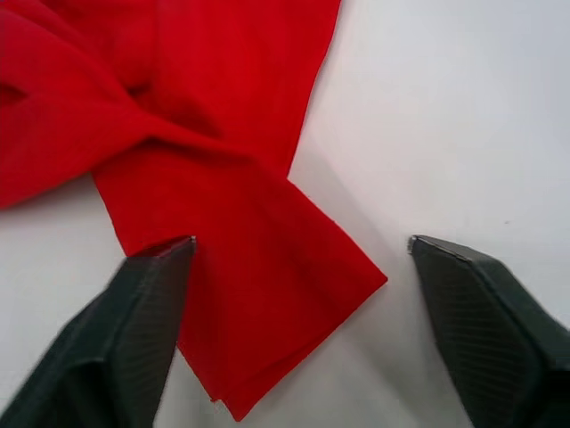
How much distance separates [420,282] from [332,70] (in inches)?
3.06

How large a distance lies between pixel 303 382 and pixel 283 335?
0.017 m

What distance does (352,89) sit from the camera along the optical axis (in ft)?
0.390

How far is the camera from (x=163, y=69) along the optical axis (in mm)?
130

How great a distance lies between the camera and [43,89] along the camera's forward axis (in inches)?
4.99

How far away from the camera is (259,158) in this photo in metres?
0.112

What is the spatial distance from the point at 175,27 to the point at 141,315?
11.8cm

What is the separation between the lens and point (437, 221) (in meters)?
0.100

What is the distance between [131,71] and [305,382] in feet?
0.426

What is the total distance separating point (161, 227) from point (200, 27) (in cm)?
8.4

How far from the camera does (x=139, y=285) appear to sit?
0.066 metres

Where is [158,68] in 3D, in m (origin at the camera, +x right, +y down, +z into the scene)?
(-0.048, -0.054, 0.131)

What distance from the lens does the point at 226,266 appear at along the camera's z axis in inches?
4.01

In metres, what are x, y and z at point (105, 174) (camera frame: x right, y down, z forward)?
(-0.064, -0.013, 0.123)

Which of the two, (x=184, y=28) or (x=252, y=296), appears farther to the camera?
(x=184, y=28)

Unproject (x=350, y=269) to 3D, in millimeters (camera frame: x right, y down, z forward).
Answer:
(17, 16, 93)

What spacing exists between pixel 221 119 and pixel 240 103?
0.034ft

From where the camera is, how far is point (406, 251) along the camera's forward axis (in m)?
0.099

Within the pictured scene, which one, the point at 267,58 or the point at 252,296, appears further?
the point at 267,58

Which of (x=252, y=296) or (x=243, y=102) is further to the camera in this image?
(x=243, y=102)

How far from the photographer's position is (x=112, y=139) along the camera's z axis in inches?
4.55
